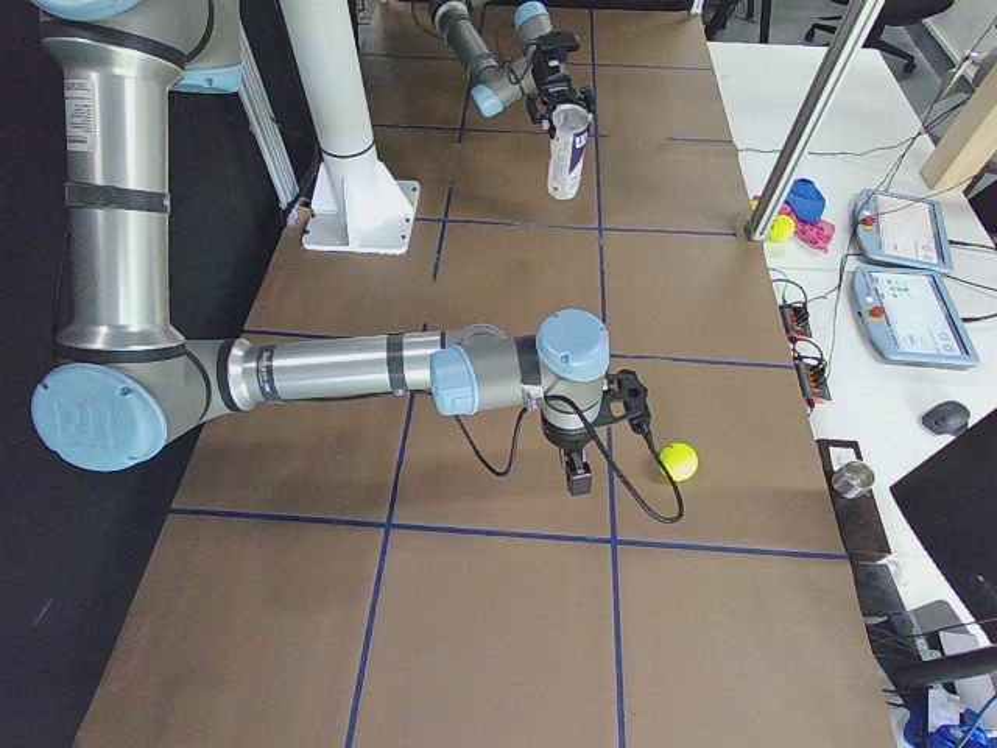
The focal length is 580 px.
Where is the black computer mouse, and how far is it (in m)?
(951, 418), 1.233 m
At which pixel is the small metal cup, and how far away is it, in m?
(856, 479), 1.082 m
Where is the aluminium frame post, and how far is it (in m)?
(857, 27), 1.019 m
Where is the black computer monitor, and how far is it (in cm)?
(951, 501), 88.2 cm
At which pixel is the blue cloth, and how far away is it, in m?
(807, 201), 1.648 m
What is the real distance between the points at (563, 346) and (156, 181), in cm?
43.7
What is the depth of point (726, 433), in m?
1.128
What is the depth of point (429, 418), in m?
1.150
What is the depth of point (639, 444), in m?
1.112
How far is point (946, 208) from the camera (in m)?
1.658
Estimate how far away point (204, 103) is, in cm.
117.3
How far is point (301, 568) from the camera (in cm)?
97.9
